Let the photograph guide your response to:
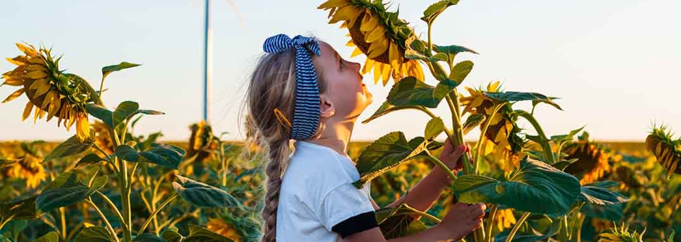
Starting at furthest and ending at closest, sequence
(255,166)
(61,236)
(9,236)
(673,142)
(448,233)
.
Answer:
(61,236) > (9,236) > (255,166) > (673,142) > (448,233)

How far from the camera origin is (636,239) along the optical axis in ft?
6.70

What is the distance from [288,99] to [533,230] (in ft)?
2.88

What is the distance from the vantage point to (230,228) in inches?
128

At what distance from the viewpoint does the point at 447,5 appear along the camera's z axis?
1776mm

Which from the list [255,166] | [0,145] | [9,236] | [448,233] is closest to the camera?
[448,233]

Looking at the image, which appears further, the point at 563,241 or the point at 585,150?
the point at 585,150

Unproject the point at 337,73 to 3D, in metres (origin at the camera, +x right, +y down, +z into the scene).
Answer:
(-0.01, -0.12, 2.36)

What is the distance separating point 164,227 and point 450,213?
289 centimetres

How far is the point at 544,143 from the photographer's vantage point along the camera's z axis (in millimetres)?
2113

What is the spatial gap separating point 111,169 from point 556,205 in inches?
159

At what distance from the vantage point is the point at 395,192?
18.3 ft

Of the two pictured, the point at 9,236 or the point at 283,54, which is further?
the point at 9,236

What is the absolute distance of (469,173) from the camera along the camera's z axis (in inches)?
73.5

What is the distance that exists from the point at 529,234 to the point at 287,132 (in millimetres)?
839

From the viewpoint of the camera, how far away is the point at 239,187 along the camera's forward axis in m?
4.32

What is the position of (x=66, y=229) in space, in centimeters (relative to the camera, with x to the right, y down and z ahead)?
(-164, 66, 567)

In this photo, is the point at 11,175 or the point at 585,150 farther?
the point at 11,175

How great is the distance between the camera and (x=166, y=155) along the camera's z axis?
235 cm

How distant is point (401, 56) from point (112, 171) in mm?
4072

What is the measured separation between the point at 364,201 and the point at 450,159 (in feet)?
0.70

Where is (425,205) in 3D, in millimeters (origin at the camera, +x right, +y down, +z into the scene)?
(222, 221, 2465)

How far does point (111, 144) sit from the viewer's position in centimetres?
406
